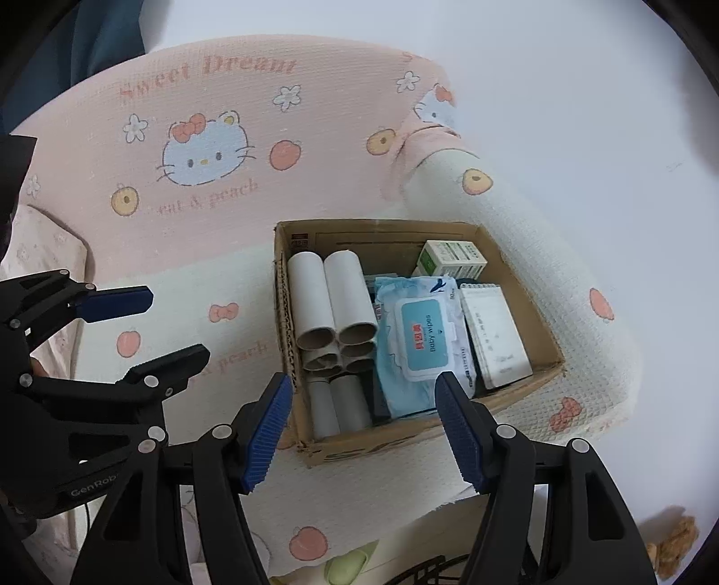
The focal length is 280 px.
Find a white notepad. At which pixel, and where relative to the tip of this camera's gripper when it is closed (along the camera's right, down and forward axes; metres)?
(494, 338), offset (0.179, 0.011, 0.204)

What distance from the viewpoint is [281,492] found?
0.983 feet

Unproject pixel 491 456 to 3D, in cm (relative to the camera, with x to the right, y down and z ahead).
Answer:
(4.0, 4.6, 6.7)

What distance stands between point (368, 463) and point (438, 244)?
33.5 cm

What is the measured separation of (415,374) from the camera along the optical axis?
311mm

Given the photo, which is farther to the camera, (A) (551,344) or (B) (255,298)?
(B) (255,298)

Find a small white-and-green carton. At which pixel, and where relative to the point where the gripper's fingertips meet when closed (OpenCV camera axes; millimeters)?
(451, 258), offset (132, -98, 248)

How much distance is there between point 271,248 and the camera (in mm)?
515

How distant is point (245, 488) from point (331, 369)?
0.987 ft

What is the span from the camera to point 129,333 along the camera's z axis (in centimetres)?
35.6

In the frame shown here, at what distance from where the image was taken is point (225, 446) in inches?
2.70

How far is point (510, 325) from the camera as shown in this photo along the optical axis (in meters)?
0.35

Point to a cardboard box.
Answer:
(372, 445)

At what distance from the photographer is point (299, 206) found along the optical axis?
583 millimetres

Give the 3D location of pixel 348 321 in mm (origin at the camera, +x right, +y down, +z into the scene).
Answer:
(-11, 20, 290)

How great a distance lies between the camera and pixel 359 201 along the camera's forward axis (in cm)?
62.8

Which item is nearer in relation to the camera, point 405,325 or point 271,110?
point 405,325

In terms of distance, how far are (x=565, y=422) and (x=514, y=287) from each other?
215 millimetres

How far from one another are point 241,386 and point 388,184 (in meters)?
0.55

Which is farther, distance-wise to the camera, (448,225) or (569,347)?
(448,225)
